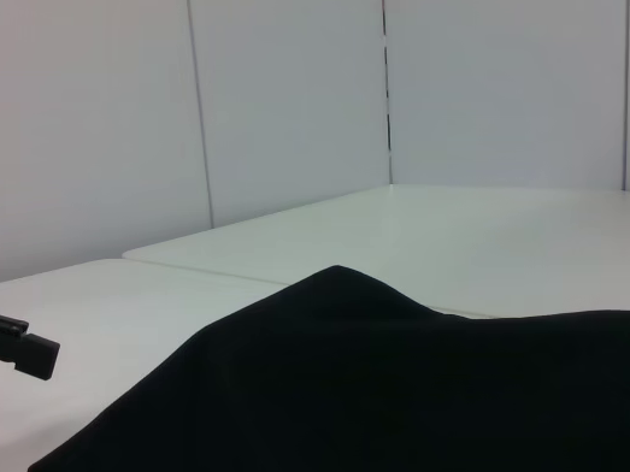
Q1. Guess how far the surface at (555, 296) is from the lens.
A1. about 58.0 cm

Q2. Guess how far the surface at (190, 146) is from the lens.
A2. about 101.2 cm

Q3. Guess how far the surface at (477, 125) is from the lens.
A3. about 117.4 cm

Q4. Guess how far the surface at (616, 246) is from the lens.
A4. about 73.4 cm

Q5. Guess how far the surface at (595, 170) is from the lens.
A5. about 106.6 cm

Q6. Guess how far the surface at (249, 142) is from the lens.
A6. about 108.4 cm

